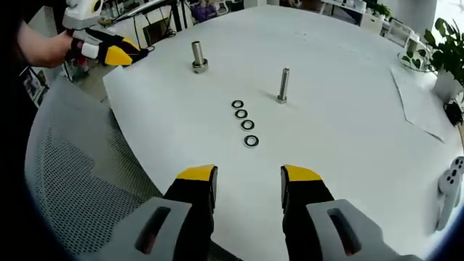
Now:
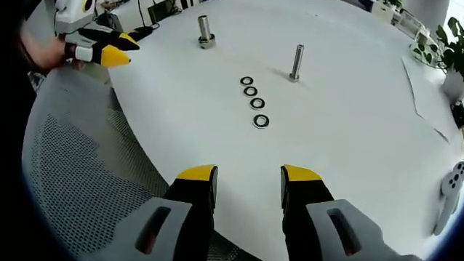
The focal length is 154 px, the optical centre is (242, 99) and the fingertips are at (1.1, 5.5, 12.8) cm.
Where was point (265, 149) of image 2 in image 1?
[255, 166]
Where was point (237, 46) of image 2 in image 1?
[228, 70]
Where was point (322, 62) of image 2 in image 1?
[309, 82]
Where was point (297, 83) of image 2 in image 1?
[286, 104]
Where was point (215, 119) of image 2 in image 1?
[208, 140]
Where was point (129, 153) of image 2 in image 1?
[127, 169]
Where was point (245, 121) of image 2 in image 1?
[236, 141]
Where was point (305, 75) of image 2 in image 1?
[293, 97]
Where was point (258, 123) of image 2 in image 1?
[249, 143]
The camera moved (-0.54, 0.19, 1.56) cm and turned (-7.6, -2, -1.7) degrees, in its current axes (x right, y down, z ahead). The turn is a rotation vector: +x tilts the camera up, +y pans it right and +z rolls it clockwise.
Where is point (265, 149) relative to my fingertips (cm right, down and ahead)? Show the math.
In image 1: (255, 166)
Lens distortion: small
Corrected for the turn = (255, 166) rotated by (7.6, 2, 1.7) degrees = (258, 143)
Disparity in x = 258 - 265 = -7 px, too small to triangulate
Estimated depth ≈ 16.2 cm
Right of the camera ≈ 2.4 cm
Down from the camera ≈ 5.5 cm
From the fingertips = (right, down, depth) - fingertips = (2.4, 5.5, 16.2) - (1.1, 5.5, 12.8) = (1.3, 0.0, 3.4) cm
Would the fingertips close on that exact spot? no
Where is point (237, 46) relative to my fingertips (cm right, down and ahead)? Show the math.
In image 1: (228, 70)
Lens distortion: small
Corrected for the turn = (228, 70) rotated by (7.6, 2, 1.7) degrees = (234, 48)
Disparity in x = 234 - 237 = -3 px, too small to triangulate
Estimated depth ≈ 30.0 cm
Right of the camera ≈ -1.1 cm
Down from the camera ≈ -10.9 cm
From the fingertips = (right, down, depth) - fingertips = (-1.1, -10.9, 30.0) - (1.1, 5.5, 12.8) = (-2.2, -16.4, 17.2) cm
Would the fingertips close on that exact spot? no
